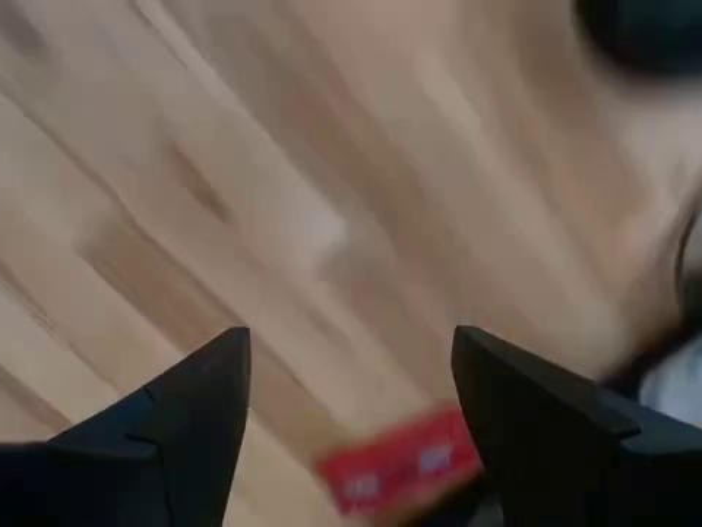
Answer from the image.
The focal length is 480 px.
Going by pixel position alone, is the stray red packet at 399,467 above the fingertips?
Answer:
No.
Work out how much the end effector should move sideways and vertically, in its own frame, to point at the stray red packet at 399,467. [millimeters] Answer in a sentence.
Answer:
Aligning the claw with the stray red packet at 399,467 in the end effector's frame takes 52 mm right and 204 mm down.
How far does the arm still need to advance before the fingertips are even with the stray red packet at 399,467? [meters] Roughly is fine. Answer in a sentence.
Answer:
To be level with the stray red packet at 399,467, the gripper must still advance 0.18 m.
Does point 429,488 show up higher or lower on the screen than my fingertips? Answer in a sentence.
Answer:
Point 429,488 is lower in the camera image.
